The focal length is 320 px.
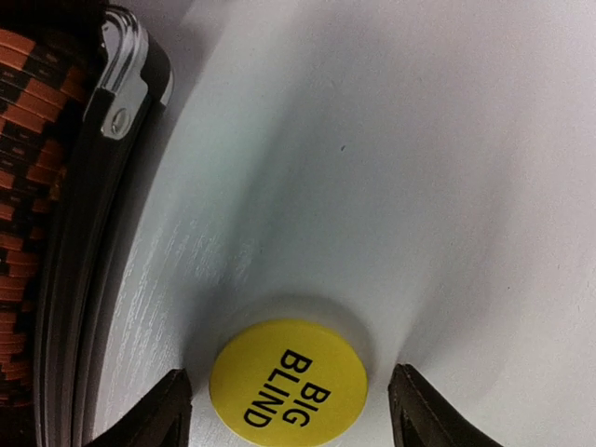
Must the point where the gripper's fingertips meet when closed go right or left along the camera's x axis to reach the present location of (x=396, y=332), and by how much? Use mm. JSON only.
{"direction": "right", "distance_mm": 34}

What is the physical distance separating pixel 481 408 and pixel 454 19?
0.473 feet

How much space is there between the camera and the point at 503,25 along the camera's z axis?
84 mm

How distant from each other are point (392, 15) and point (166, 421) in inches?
5.45

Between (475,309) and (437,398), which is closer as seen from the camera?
(437,398)

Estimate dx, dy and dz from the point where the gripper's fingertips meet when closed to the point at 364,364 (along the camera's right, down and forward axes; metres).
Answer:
(0.024, -0.007, 0.000)

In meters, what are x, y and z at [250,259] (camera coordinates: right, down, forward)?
(-0.012, 0.010, 0.091)

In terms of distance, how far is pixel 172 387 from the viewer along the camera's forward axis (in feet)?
0.26

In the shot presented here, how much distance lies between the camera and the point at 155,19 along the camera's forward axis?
84mm

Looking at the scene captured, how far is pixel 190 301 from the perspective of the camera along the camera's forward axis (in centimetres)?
9.2

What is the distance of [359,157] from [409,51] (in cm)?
3.9

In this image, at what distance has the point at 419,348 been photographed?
0.307 feet

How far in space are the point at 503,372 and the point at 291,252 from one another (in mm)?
95

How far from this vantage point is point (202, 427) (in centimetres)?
9.6

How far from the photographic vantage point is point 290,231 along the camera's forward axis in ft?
0.30

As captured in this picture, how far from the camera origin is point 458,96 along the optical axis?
0.09m

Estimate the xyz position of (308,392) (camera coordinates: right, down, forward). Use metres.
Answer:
(0.005, 0.052, 0.090)

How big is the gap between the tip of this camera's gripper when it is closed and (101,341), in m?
0.07

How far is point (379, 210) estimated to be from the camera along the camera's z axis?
3.53 inches

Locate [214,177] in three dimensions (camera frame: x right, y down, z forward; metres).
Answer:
(-0.022, -0.013, 0.089)

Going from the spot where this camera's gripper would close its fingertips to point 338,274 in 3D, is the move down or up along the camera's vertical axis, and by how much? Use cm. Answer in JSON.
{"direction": "up", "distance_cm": 3.8}

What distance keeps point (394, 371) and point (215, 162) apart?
0.278ft

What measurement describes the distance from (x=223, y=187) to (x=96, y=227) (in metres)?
0.04

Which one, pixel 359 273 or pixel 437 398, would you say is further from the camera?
pixel 359 273

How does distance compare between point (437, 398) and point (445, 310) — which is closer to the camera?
point (437, 398)
